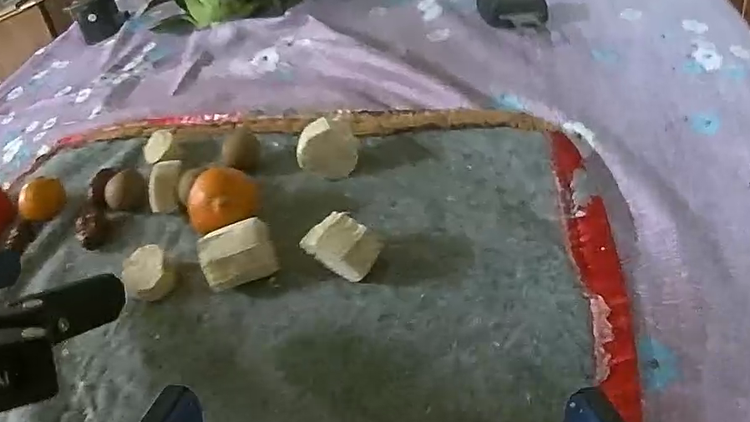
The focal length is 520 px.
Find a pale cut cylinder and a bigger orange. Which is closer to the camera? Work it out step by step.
Pale cut cylinder: pixel (337, 241), depth ≈ 19.8 cm
Bigger orange: pixel (222, 195), depth ≈ 22.4 cm
Depths: 19.8 < 22.4
Answer: pale cut cylinder
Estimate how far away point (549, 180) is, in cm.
22.4
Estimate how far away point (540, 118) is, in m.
0.255
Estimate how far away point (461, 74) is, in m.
0.320
